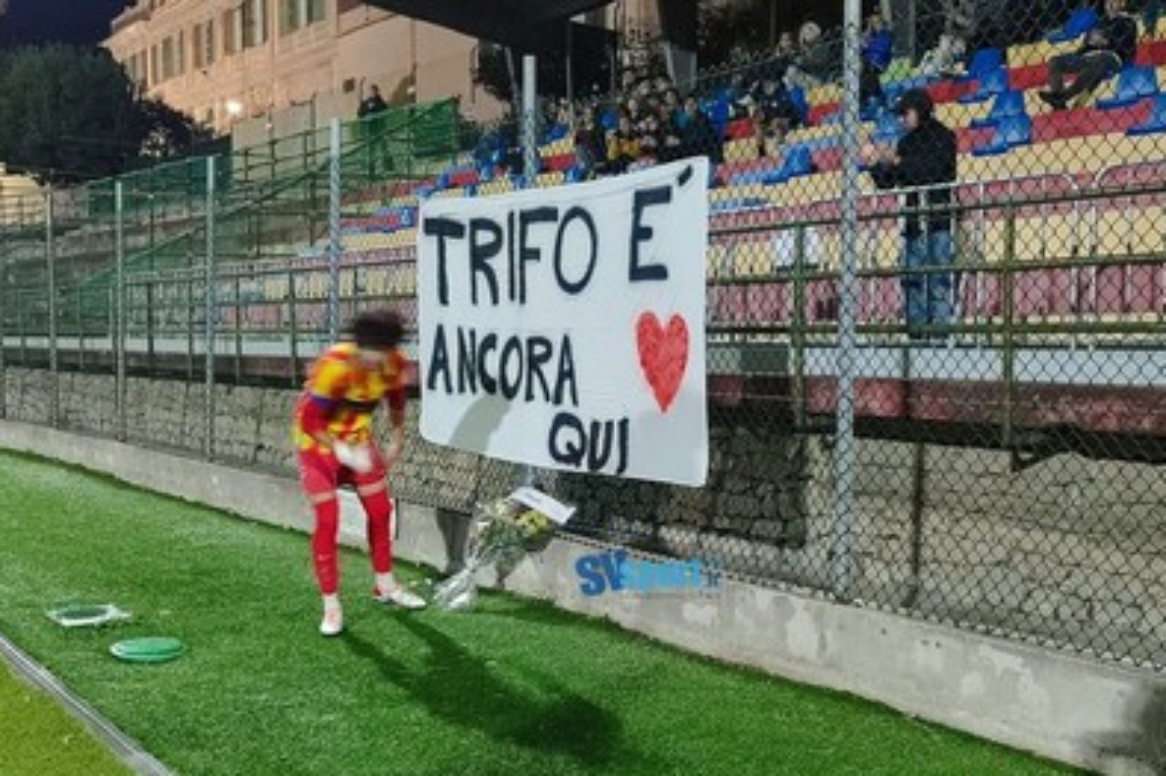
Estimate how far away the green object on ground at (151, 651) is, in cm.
578.5
